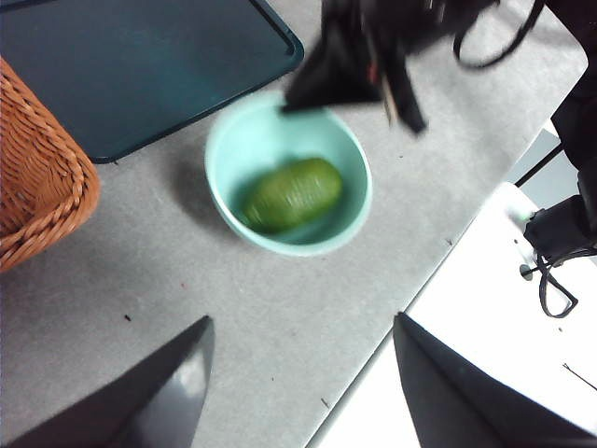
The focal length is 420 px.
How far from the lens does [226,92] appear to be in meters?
0.404

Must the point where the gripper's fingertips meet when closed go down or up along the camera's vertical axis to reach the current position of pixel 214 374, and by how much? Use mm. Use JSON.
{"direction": "down", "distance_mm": 78}

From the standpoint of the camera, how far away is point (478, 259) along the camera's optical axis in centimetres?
45.8

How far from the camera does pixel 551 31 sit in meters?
0.768

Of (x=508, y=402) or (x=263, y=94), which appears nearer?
(x=508, y=402)

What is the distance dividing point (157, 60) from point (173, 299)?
8.65 inches

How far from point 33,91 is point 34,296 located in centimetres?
16.0

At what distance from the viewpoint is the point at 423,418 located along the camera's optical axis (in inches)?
3.89

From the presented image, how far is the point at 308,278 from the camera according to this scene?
366mm

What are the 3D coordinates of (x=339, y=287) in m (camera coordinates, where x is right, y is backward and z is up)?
(0.030, -0.375, -0.055)

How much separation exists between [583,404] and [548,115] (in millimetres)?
415

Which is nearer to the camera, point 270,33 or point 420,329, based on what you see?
point 420,329

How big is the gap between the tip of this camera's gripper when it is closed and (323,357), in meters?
0.234

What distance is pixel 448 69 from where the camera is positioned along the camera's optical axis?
58.1 cm

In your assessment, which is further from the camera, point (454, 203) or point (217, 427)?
point (454, 203)

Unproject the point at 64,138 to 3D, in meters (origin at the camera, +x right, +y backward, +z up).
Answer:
(-0.147, -0.261, 0.053)

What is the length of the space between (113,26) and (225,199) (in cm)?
19.2

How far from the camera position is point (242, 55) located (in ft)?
1.414

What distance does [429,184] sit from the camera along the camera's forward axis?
1.562ft

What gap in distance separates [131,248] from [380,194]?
24.5cm

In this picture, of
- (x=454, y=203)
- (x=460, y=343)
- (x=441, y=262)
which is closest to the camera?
(x=460, y=343)

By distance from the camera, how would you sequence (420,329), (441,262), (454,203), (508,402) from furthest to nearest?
(454,203), (441,262), (420,329), (508,402)

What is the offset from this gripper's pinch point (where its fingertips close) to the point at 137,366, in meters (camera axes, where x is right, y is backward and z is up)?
(-0.037, 0.031, -0.001)

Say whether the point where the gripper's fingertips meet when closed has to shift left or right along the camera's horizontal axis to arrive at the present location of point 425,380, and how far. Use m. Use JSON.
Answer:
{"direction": "right", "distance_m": 0.026}

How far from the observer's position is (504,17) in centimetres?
71.1

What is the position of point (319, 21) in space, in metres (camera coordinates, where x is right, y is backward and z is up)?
(0.017, -0.506, 0.242)

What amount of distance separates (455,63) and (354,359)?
17.67 inches
